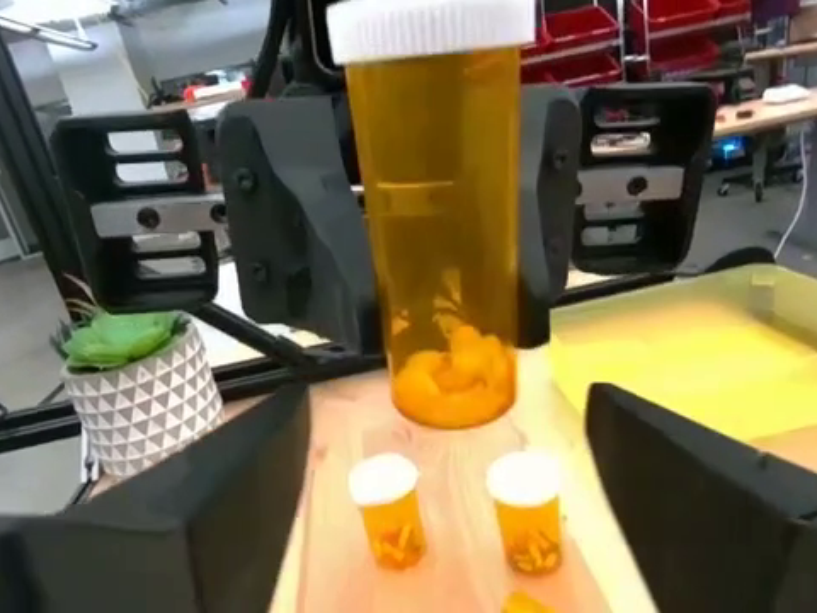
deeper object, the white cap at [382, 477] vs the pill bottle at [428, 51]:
the white cap
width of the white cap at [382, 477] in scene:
4.8 cm
